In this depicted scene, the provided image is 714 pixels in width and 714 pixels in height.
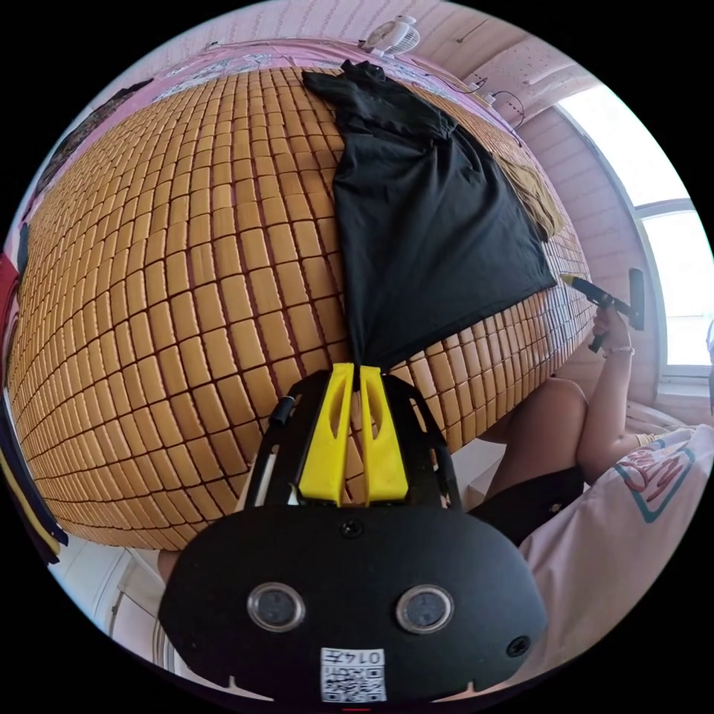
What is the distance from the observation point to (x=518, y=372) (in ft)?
0.896

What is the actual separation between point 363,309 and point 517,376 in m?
0.267

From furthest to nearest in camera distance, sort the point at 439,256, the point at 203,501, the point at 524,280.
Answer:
the point at 524,280, the point at 439,256, the point at 203,501

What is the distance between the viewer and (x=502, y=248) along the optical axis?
0.866 ft

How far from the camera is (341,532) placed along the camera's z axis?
45mm

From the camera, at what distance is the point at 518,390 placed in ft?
0.909

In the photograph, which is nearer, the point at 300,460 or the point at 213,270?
the point at 300,460

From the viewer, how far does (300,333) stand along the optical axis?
0.177m

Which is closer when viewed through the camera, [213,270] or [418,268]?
[213,270]

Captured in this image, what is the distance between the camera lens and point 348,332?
18.8 cm

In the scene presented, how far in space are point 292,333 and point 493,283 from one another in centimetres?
27.7

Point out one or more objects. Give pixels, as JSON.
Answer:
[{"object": "pink sheet", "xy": [245, 59]}]

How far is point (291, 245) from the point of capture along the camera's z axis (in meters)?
0.172

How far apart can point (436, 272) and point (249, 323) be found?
0.204 metres

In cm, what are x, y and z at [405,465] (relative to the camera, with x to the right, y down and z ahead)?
(1.7, 3.6, 6.8)

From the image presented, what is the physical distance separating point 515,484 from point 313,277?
0.443 metres

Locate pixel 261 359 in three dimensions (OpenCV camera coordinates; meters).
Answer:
(-0.082, -0.004, 0.166)

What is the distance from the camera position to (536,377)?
300 mm
